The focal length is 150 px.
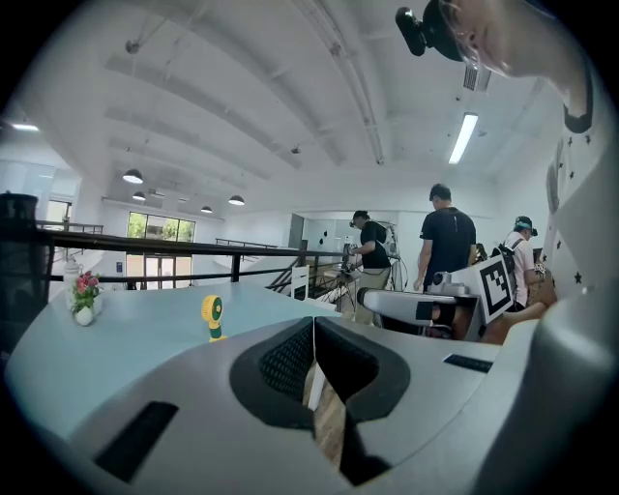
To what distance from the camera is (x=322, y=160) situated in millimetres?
3994

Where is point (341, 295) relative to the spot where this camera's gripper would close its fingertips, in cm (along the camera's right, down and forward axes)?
(73.9, 112.2, 318.0)

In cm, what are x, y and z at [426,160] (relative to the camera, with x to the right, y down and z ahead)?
(277.8, -205.0, 266.7)

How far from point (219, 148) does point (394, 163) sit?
4947mm

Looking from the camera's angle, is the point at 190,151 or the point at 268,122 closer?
the point at 268,122

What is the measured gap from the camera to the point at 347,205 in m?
4.001

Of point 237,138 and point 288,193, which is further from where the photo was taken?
point 288,193

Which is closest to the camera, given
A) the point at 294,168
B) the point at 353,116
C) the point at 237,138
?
the point at 353,116

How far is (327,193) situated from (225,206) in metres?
5.146

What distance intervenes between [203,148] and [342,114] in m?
3.739

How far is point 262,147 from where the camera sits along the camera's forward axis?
3.580 meters

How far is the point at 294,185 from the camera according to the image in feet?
16.098

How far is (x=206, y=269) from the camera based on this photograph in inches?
239.43

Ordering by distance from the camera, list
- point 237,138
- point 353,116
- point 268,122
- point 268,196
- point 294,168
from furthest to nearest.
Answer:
point 268,196, point 294,168, point 237,138, point 268,122, point 353,116

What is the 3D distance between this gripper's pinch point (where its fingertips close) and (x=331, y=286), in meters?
3.246

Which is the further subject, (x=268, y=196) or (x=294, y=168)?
(x=268, y=196)

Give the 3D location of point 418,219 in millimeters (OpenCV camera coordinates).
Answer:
(2549, -600, 2970)

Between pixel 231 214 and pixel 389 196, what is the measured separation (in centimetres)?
637.4

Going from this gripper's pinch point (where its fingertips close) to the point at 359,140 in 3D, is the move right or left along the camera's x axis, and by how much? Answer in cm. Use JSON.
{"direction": "right", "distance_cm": 112.7}

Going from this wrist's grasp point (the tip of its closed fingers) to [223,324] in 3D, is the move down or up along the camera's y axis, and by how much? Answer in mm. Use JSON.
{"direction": "down", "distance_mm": 247}

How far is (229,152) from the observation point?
371.1 cm

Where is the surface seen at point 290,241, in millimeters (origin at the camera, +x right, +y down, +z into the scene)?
(-710, -152, 5319)

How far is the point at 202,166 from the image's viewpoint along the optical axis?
4.052 metres

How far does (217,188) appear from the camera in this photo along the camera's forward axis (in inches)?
209.35

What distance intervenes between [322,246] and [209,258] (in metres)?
5.280

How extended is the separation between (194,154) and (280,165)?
2763mm

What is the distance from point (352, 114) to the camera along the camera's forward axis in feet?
7.025
